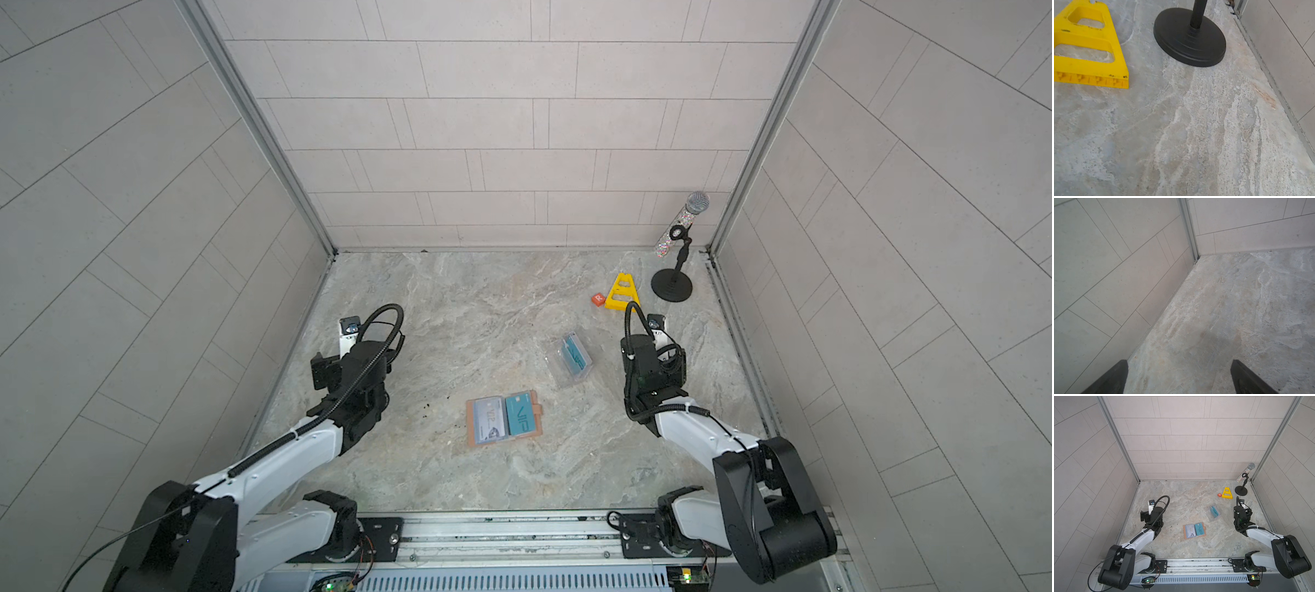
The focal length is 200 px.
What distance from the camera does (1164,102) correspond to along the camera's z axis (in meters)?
0.275

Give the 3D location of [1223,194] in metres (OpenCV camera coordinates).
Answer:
(0.044, 0.101, 0.211)

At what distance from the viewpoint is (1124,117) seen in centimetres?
24.9

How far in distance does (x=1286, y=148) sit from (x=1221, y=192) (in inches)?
5.04

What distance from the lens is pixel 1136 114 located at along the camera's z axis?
0.837 feet

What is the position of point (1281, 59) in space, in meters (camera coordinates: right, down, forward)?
(0.197, -0.073, 0.382)

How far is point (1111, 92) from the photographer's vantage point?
26.8 centimetres

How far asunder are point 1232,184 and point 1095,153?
0.145 m

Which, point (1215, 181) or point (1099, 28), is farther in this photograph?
point (1099, 28)

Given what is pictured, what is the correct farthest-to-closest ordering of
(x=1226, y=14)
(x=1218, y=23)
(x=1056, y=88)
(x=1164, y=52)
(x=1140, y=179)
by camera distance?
1. (x=1226, y=14)
2. (x=1218, y=23)
3. (x=1164, y=52)
4. (x=1056, y=88)
5. (x=1140, y=179)

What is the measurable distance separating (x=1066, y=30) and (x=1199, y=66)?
167 mm

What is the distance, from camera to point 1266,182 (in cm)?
22.9

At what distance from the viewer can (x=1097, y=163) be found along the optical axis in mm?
212

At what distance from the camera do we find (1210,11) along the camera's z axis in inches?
17.65

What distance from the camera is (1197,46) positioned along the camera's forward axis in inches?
13.58

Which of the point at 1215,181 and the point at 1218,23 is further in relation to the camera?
the point at 1218,23

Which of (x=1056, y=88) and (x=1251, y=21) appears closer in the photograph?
(x=1056, y=88)

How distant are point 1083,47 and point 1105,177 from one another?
0.167m

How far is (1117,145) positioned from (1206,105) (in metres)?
0.121

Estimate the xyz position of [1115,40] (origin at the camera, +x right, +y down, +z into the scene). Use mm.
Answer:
(-85, -68, 305)

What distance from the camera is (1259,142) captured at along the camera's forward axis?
0.873 ft

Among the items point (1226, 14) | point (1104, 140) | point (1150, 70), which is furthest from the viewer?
point (1226, 14)
